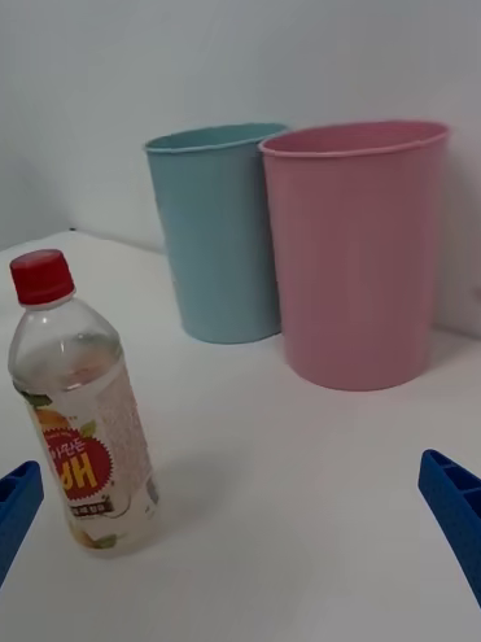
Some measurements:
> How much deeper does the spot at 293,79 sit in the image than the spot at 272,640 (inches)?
The spot at 293,79 sits 11.5 inches further back.
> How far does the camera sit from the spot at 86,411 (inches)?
It's 11.8 inches away.
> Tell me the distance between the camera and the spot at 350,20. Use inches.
20.0 inches.
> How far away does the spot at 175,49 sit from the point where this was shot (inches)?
Depth: 27.1 inches.
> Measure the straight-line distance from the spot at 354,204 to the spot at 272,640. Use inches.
~12.0 inches
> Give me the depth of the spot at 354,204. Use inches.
Maybe 15.9 inches.
